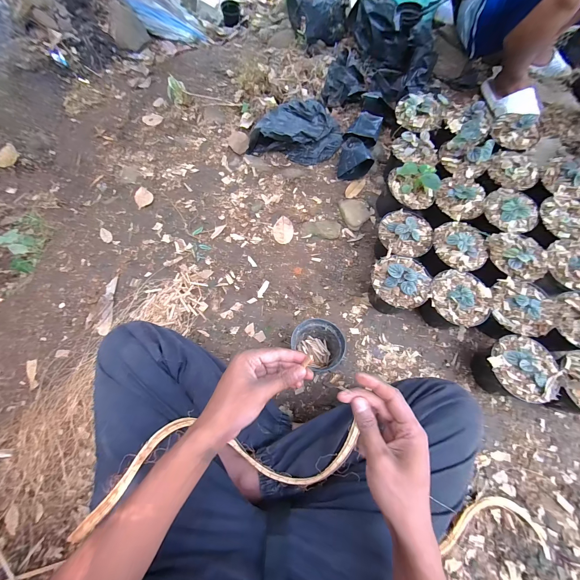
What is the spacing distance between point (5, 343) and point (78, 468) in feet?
1.231

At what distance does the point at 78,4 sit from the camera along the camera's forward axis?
127.4 cm

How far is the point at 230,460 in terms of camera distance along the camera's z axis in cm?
51.0

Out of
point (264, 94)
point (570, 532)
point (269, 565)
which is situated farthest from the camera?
point (264, 94)

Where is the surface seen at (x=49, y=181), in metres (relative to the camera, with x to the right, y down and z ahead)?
(-0.920, -0.415, 1.027)

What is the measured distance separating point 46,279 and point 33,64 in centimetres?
113.3

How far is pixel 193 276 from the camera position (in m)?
0.769

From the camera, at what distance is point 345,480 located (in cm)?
44.0

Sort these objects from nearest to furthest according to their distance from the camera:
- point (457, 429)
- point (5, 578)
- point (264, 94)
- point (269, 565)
point (269, 565) → point (457, 429) → point (5, 578) → point (264, 94)

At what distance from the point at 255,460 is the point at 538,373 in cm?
63.2

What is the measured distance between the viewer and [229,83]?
3.872ft

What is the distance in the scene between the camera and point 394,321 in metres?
0.744

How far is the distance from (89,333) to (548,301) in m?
1.150

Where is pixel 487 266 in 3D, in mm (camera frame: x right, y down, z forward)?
(522, -63, 709)

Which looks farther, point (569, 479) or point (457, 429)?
point (569, 479)

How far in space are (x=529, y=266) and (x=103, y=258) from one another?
1168mm

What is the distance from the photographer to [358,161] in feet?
2.824

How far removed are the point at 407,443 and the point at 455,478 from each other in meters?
0.210

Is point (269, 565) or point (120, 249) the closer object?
point (269, 565)

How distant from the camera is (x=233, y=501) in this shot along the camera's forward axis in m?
0.420

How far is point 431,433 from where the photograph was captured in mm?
412

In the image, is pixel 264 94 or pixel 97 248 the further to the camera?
pixel 264 94

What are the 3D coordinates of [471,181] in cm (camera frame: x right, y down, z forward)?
(54.1, -32.4, 80.0)
